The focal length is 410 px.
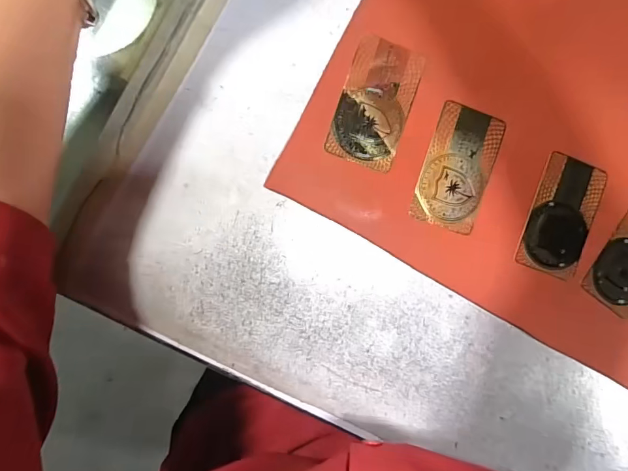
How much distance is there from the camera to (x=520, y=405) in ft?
1.025

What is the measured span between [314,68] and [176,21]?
9.6cm

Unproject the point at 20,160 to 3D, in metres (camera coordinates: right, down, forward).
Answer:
(-0.142, -0.037, 0.200)

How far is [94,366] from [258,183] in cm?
88.2

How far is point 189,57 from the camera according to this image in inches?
10.83

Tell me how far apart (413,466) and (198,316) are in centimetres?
16.1

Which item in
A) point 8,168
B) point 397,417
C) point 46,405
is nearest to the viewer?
point 8,168

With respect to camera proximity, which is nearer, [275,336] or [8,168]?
[8,168]

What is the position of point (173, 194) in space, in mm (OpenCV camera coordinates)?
(-94, -27, 276)

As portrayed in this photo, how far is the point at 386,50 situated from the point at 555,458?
33.1 centimetres

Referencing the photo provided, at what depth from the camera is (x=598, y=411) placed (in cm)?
32.0

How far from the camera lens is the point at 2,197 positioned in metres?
0.195

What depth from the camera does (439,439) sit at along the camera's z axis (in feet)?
1.011

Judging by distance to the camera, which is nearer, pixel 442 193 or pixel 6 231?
pixel 6 231

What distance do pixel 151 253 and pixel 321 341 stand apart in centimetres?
13.1

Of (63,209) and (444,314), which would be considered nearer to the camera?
(63,209)

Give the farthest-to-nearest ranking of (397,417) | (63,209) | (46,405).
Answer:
(397,417)
(63,209)
(46,405)

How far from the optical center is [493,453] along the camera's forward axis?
12.23 inches

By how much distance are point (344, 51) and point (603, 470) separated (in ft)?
1.224

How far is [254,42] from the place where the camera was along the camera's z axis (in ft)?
0.920

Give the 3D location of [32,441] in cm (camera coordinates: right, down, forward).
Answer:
(-12.8, 9.4, 18.8)

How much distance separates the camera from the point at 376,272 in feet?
0.969

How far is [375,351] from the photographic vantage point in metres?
0.298
